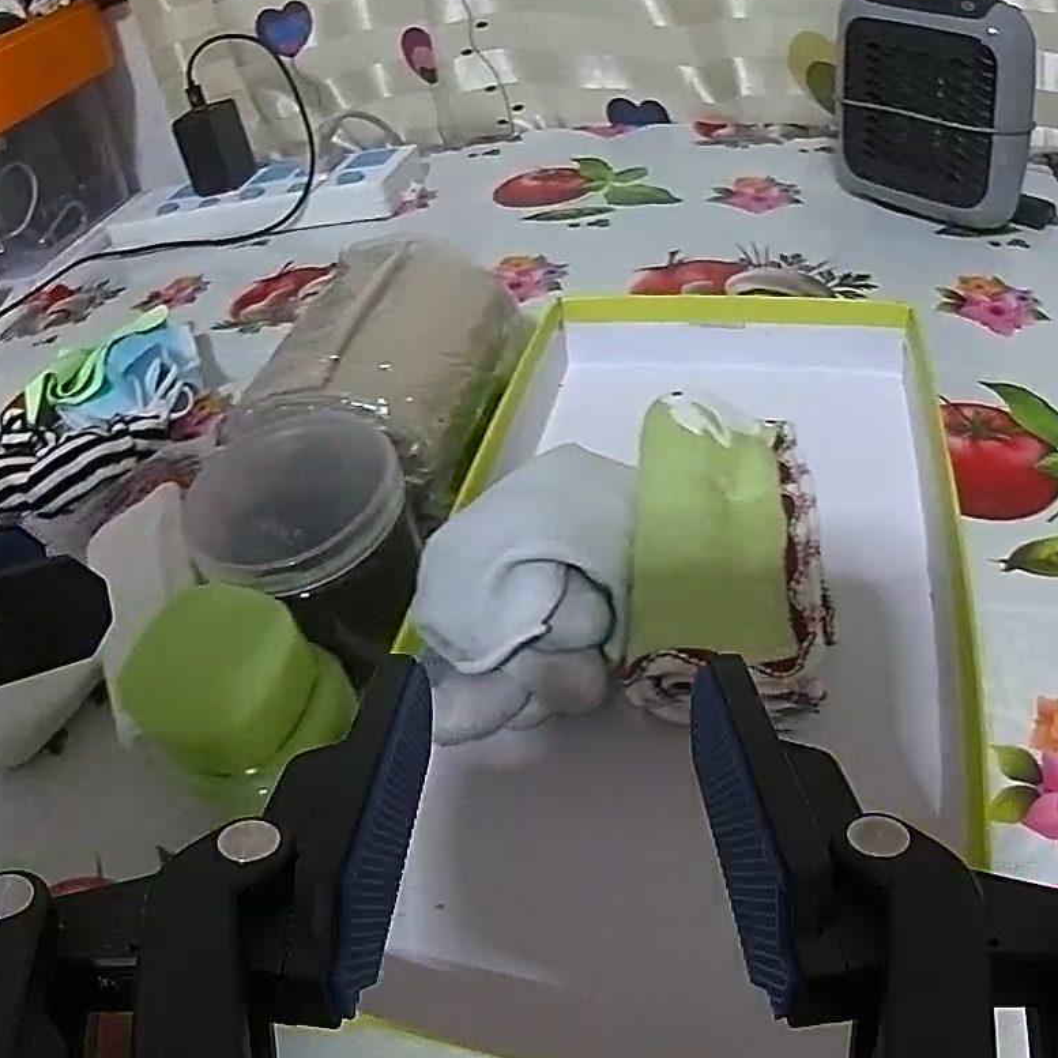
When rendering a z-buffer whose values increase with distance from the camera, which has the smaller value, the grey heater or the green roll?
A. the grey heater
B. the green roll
B.
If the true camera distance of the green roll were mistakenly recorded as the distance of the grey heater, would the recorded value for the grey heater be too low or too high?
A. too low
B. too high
A.
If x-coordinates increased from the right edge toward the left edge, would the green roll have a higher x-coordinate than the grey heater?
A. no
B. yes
B.
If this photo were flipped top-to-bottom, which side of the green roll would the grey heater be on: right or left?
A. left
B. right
B.
